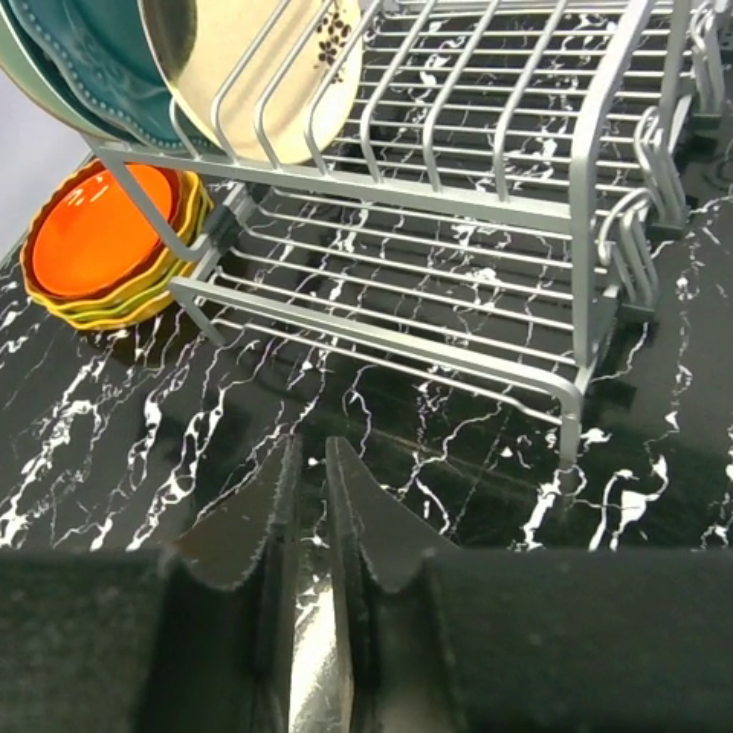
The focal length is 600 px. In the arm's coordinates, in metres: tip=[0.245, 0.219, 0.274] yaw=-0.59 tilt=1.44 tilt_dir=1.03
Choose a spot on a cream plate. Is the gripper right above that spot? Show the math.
Cream plate: pixel (199, 38)
Spot straight below the gripper: (464, 623)
Error right in the image ≈ -0.065 m
Error up in the image ≈ 0.241 m
Image right, in the arm's axes = (cos(yaw), sin(yaw)) = (cos(-0.59), sin(-0.59)) = (0.831, -0.556)
Image up, in the arm's axes = (-sin(yaw), cos(yaw)) = (0.556, 0.831)
Move = error right × image right + error up × image up = -0.065 × (0.831, -0.556) + 0.241 × (0.556, 0.831) = (0.080, 0.236) m
Target = tip + move = (0.245, 0.219) + (0.080, 0.236) = (0.325, 0.455) m
Length of the move = √(0.080² + 0.236²) = 0.249 m
Lined up (within 0.02 m)? 0.249 ≥ 0.02, so no
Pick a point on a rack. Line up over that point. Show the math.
Rack: pixel (460, 245)
Spot straight below the gripper: (464, 623)
Error right in the image ≈ 0.036 m
Error up in the image ≈ 0.286 m
Image right, in the arm's axes = (cos(yaw), sin(yaw)) = (cos(-0.59), sin(-0.59)) = (0.831, -0.556)
Image up, in the arm's axes = (-sin(yaw), cos(yaw)) = (0.556, 0.831)
Move = error right × image right + error up × image up = 0.036 × (0.831, -0.556) + 0.286 × (0.556, 0.831) = (0.189, 0.218) m
Target = tip + move = (0.245, 0.219) + (0.189, 0.218) = (0.434, 0.437) m
Length of the move = √(0.189² + 0.218²) = 0.289 m
Already lined up (within 0.02 m)? 0.289 ≥ 0.02, so no
